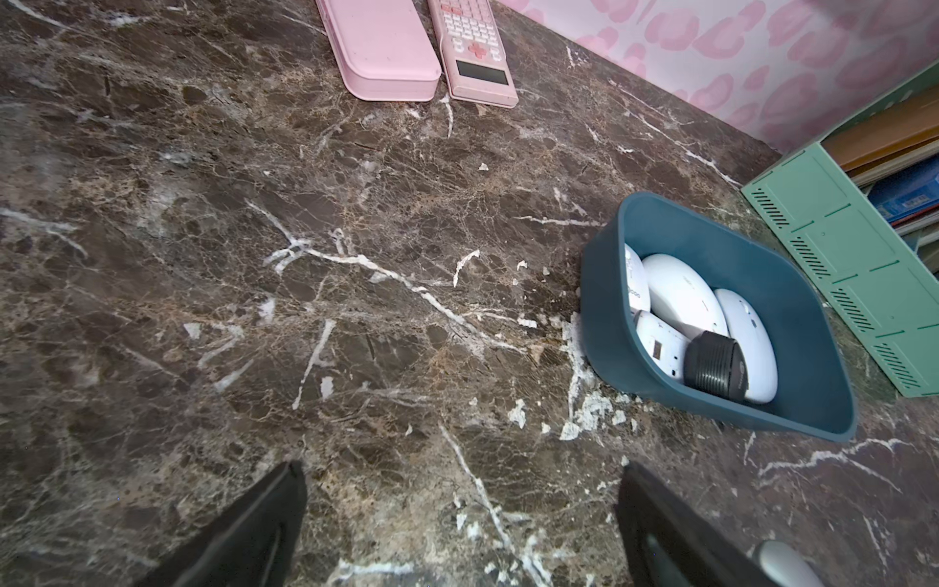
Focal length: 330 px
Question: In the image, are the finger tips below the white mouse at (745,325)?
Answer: Yes

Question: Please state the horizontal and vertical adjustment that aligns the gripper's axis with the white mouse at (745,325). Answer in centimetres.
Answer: Right 28.5 cm; down 8.6 cm

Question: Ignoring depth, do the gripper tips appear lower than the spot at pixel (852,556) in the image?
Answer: No

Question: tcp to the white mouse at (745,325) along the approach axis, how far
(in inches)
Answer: 8.5 in

